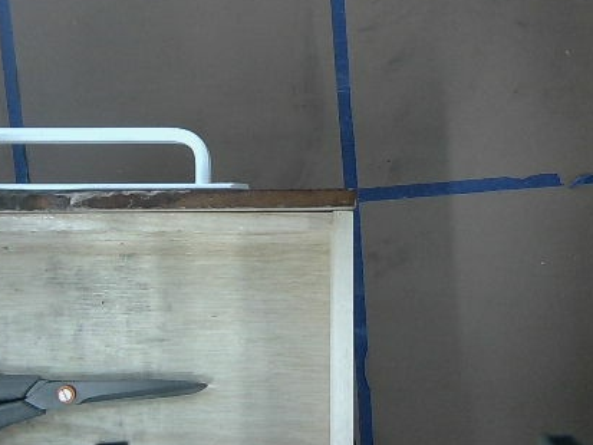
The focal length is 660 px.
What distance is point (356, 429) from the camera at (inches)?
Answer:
20.5 in.
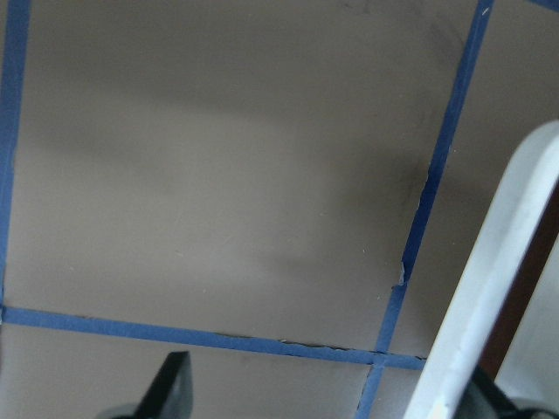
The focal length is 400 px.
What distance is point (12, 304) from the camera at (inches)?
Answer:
9.0 in.
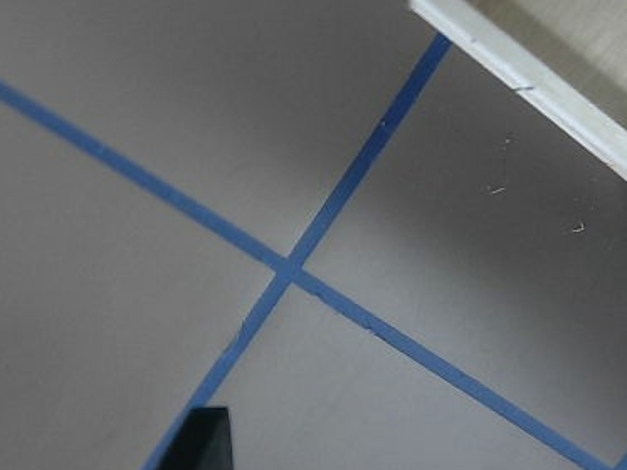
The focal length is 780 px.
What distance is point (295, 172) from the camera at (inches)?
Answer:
16.9 in.
